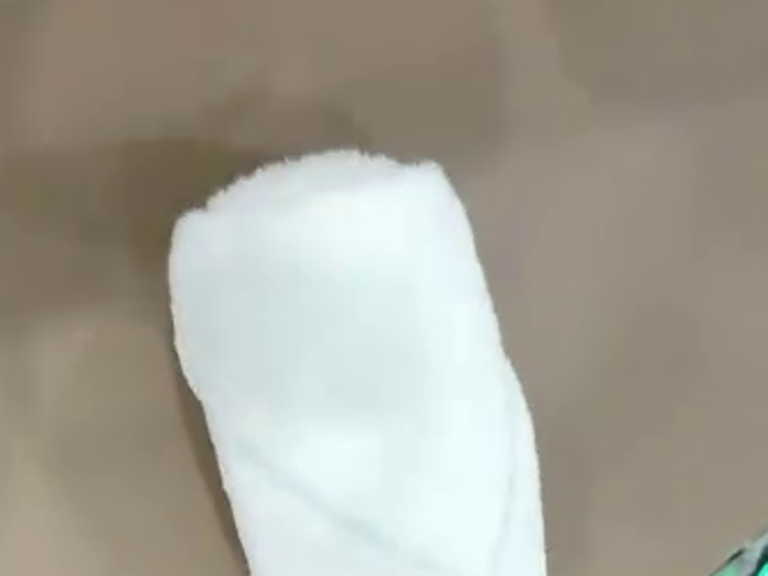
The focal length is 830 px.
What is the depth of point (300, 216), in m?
0.19
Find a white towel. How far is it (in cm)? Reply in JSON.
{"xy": [369, 494], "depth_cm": 20.3}
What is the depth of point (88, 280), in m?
0.23
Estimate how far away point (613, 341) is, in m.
0.34
